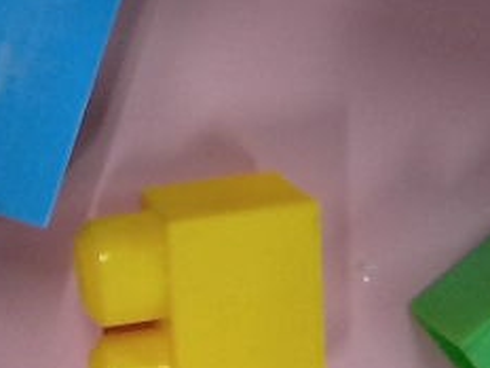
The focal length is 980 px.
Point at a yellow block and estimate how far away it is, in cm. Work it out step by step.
Pixel: (203, 284)
Endpoints: (107, 331), (321, 307)
Apparent size = √((321 − 107)² + (331 − 307)²) = 215 px
Physical size ≈ 5.4 cm
Distance = focal length × physical size / apparent size = 980 × 5.4 / 215 = 24.6 cm
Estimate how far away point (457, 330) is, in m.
0.25
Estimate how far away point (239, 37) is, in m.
0.26
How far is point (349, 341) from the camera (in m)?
0.28
